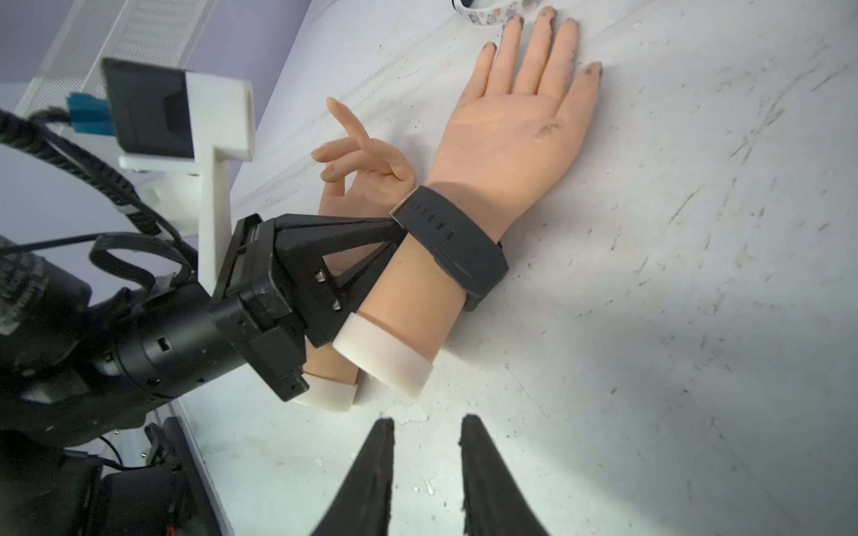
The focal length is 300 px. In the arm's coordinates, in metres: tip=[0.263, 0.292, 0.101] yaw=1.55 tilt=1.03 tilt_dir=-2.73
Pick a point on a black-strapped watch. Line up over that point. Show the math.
Black-strapped watch: pixel (466, 253)
Going straight down, the gripper lands at: (518, 425)
Offset right in the image ≈ 0.004 m
Offset up in the image ≈ 0.069 m
Image right, in the arm's axes = (cos(yaw), sin(yaw)) = (cos(1.55), sin(1.55)) = (0.021, 1.000)
Image up, in the arm's axes = (-sin(yaw), cos(yaw)) = (-1.000, 0.021)
Move = offset right × image right + offset up × image up = 0.004 × (0.021, 1.000) + 0.069 × (-1.000, 0.021) = (-0.069, 0.005) m
Target = tip + move = (0.263, 0.292) + (-0.069, 0.005) = (0.194, 0.297) m
Distance to move = √((-0.069)² + 0.005²) = 0.069 m
Lined up already (within 0.02 m)? 0.069 ≥ 0.02, so no
